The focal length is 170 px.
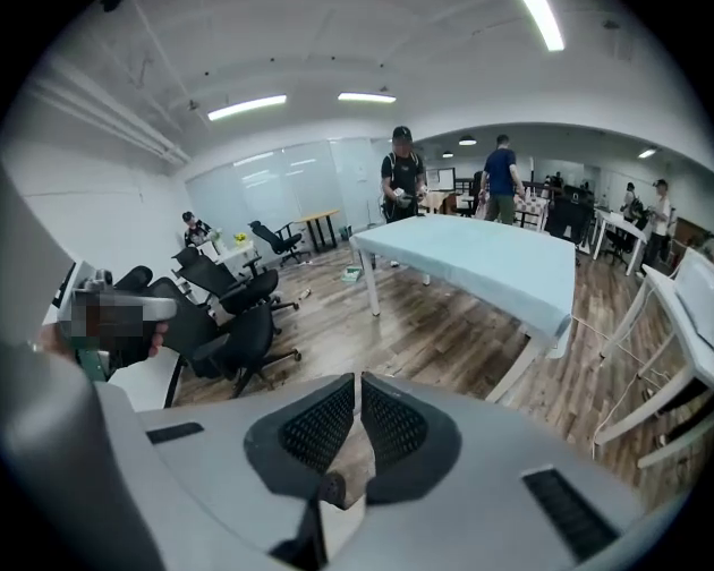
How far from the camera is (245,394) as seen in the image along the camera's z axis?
1.021 m

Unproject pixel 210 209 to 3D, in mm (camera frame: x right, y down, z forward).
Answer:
(-2829, -1503, 2566)

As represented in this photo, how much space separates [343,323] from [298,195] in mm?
3124

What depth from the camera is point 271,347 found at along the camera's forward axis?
4.617ft

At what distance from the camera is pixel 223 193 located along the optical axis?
259.9 cm

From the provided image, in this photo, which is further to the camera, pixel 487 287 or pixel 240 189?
pixel 240 189

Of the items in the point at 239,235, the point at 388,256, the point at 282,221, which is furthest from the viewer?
the point at 282,221

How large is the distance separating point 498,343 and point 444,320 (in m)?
0.451

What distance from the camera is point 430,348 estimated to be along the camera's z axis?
1120 mm

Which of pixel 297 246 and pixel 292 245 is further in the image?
pixel 297 246

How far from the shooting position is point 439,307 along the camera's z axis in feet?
4.740

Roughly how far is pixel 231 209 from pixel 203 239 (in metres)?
1.589

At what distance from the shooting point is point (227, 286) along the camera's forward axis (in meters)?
1.418

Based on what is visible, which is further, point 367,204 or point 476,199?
point 367,204

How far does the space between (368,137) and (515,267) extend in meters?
4.742

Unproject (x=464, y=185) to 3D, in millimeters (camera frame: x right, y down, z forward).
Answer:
(2633, -2493, 3502)

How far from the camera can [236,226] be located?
2.920m

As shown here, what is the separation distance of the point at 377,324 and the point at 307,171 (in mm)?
3544

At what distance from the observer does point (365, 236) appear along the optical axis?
3.674 feet

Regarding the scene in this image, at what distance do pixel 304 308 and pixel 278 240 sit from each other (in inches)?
72.18

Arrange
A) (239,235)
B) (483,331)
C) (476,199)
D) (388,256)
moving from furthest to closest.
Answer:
(476,199) > (239,235) > (483,331) > (388,256)

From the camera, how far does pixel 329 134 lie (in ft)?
10.187

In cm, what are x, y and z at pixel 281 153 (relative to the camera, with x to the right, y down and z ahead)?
(-152.5, -270.0, 284.4)
